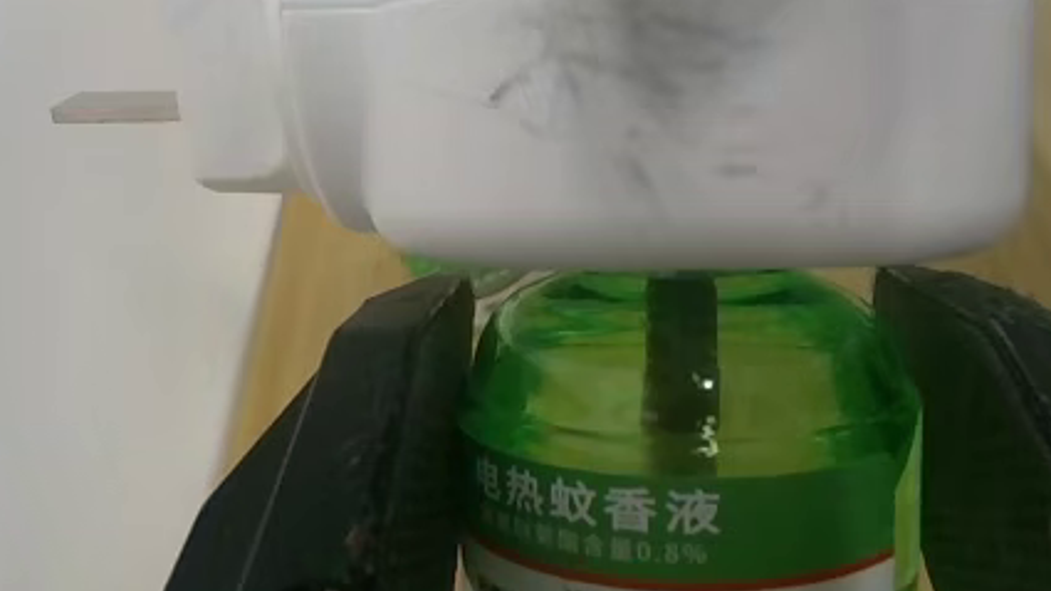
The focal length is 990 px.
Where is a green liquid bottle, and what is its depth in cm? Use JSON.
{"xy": [693, 443], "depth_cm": 7.2}
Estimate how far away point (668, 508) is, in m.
0.072
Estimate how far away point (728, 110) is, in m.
0.061
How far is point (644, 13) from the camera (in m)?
0.060
